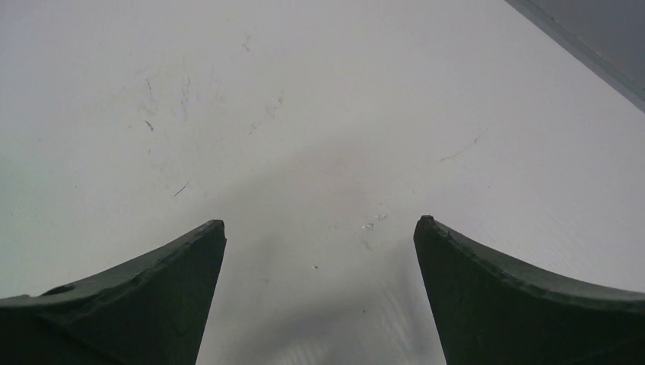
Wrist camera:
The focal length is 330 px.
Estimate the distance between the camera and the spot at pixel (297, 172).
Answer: 0.222 meters
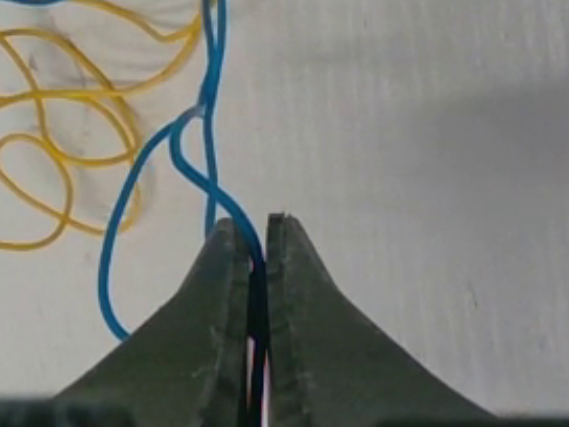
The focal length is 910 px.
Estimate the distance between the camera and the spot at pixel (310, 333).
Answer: 0.095 meters
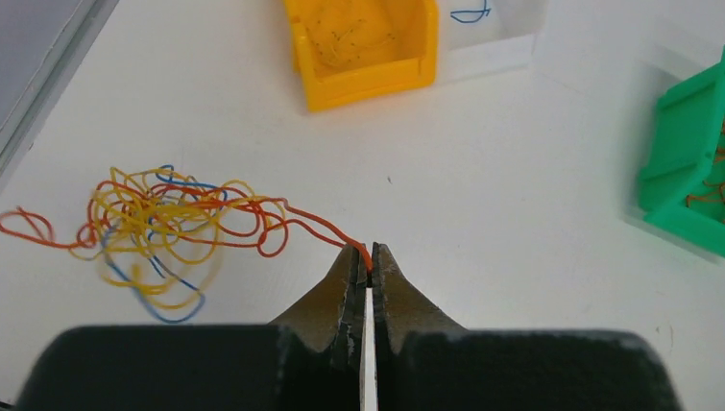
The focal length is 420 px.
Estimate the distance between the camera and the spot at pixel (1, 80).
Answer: 0.359 meters
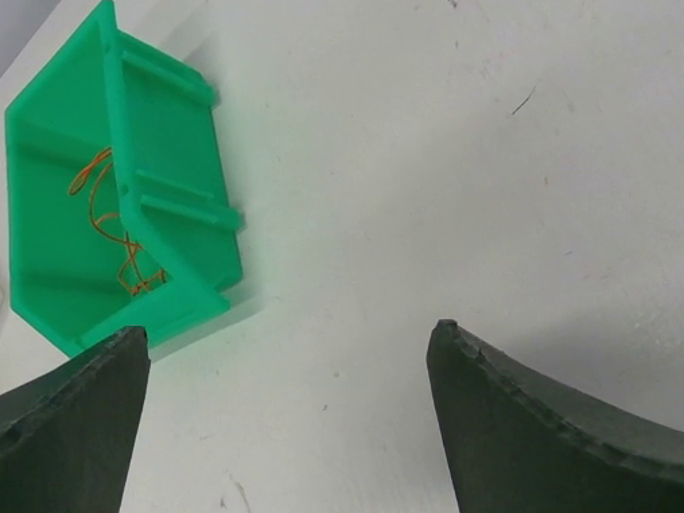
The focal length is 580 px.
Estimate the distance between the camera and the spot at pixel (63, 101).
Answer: 0.359 meters
